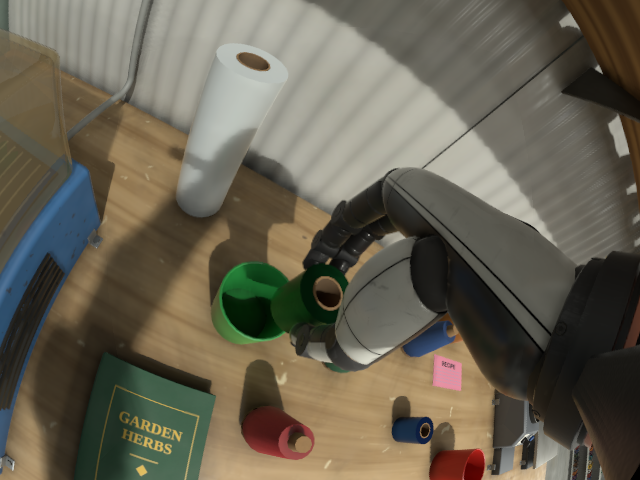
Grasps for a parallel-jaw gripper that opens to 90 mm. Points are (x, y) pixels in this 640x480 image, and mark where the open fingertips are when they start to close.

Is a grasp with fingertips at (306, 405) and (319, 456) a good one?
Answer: No

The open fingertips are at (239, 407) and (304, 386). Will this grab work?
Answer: No

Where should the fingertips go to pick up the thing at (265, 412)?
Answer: [[283, 409], [291, 466]]

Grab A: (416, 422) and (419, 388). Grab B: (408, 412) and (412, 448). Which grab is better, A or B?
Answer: B

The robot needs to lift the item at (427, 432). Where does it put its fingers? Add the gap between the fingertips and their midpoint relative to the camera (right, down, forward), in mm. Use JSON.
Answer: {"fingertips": [[409, 448], [414, 411]], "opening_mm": 73, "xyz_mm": [170, 352, 399]}

